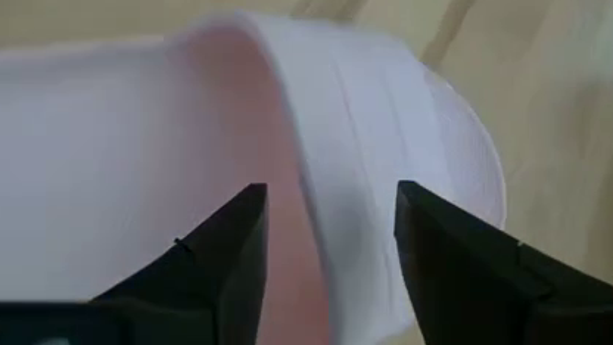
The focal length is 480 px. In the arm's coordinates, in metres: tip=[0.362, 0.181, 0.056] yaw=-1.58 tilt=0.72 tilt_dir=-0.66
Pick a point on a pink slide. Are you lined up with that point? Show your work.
Pink slide: pixel (18, 168)
Going straight down, the gripper lands at: (225, 205)
Error right in the picture ≈ -0.064 m
Error up in the picture ≈ 0.009 m
Picture right, in the arm's axes = (cos(yaw), sin(yaw)) = (cos(-1.58), sin(-1.58)) = (-0.009, -1.000)
Picture up, in the arm's axes = (-sin(yaw), cos(yaw)) = (1.000, -0.009)
Move = error right · picture right + error up · picture up = -0.064 · (-0.009, -1.000) + 0.009 · (1.000, -0.009) = (0.010, 0.064) m
Goal = tip + move = (0.362, 0.181) + (0.010, 0.064) = (0.372, 0.245) m
Distance to move = √(0.010² + 0.064²) = 0.065 m
Lined up (within 0.02 m)? 0.065 ≥ 0.02, so no
